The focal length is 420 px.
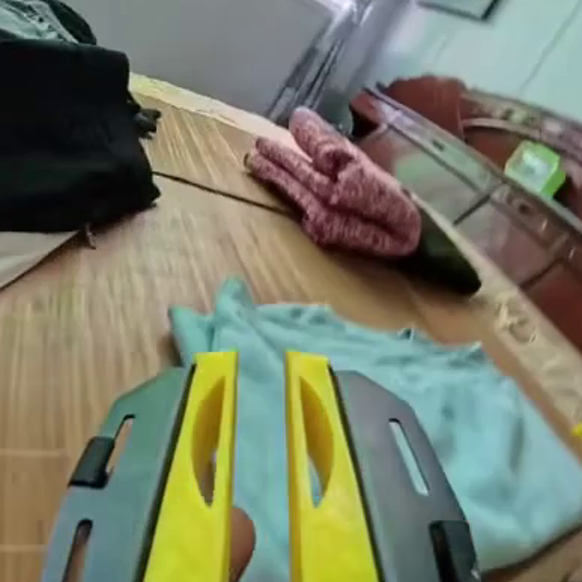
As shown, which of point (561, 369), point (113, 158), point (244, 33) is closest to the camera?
point (113, 158)

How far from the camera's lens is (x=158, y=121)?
1.113 meters

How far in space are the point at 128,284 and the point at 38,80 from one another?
303 millimetres

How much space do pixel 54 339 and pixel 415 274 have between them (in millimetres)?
919

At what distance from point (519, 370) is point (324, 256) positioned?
0.578m

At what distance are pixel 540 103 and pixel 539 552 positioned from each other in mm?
1805

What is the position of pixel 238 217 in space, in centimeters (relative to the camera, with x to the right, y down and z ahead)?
(-9.9, -14.2, 80.8)

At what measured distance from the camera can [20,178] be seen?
16.75 inches

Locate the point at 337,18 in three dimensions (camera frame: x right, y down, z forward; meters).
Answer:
(0.316, -1.733, 2.437)

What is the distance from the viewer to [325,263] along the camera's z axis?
840 millimetres

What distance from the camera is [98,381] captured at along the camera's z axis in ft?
1.155

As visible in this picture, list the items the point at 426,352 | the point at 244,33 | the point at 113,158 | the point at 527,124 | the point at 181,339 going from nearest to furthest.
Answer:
the point at 181,339, the point at 113,158, the point at 426,352, the point at 527,124, the point at 244,33

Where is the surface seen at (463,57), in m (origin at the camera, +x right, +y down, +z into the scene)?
(0.905, -1.239, 1.991)

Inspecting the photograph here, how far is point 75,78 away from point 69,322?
0.373 metres

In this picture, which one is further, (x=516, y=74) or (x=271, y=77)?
(x=271, y=77)

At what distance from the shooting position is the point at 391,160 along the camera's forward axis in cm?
191.2

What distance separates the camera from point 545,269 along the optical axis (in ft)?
4.045

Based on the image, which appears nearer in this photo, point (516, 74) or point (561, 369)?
point (561, 369)

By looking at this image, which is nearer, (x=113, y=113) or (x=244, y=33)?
(x=113, y=113)

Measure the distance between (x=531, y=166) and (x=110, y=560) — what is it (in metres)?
1.783

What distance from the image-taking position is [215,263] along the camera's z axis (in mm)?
636

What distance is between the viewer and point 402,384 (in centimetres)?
54.8

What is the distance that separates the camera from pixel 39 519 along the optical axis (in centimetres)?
22.4
